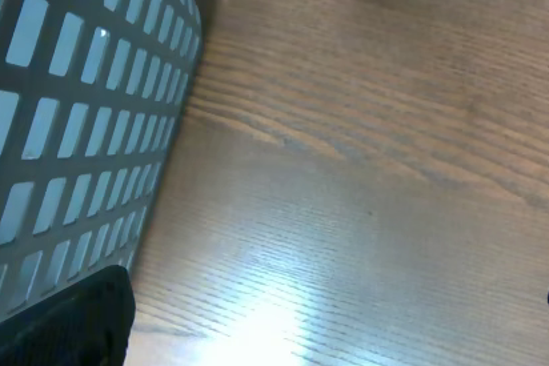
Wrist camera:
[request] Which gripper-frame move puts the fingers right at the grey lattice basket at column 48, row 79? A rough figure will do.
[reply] 5 inches left, then 1 inch up, then 4 inches forward.
